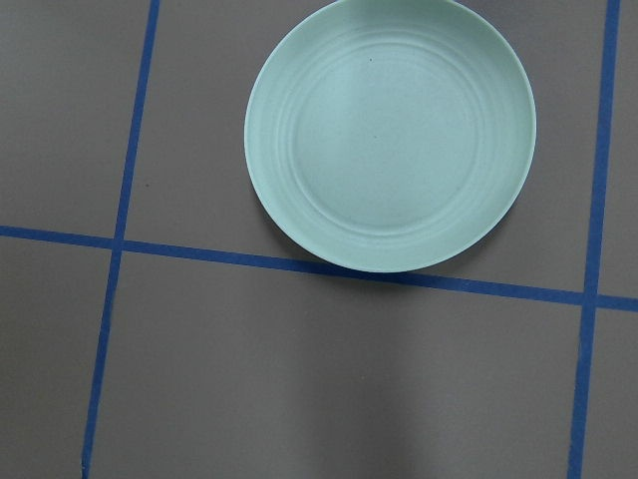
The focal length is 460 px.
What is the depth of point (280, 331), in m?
0.400
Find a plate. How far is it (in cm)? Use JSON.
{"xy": [391, 125], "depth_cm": 39.1}
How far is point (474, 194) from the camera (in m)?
0.371
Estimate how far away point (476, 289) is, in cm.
37.6
